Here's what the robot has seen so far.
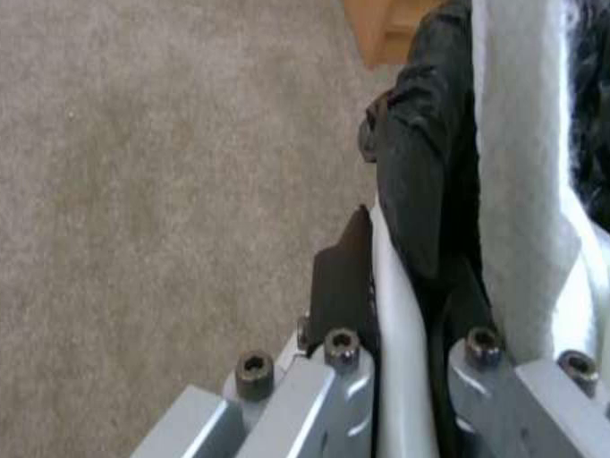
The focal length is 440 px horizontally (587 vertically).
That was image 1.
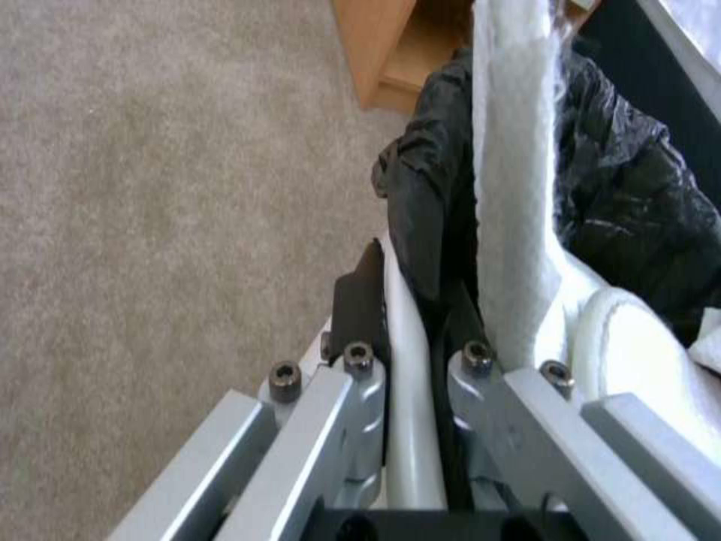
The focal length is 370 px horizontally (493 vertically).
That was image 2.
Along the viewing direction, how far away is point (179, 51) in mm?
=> 568
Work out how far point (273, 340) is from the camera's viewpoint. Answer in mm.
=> 463
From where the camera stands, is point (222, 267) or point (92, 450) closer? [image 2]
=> point (92, 450)
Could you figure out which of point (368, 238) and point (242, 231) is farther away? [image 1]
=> point (242, 231)
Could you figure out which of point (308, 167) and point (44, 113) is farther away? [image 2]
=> point (308, 167)
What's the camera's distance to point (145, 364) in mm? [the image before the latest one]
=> 438
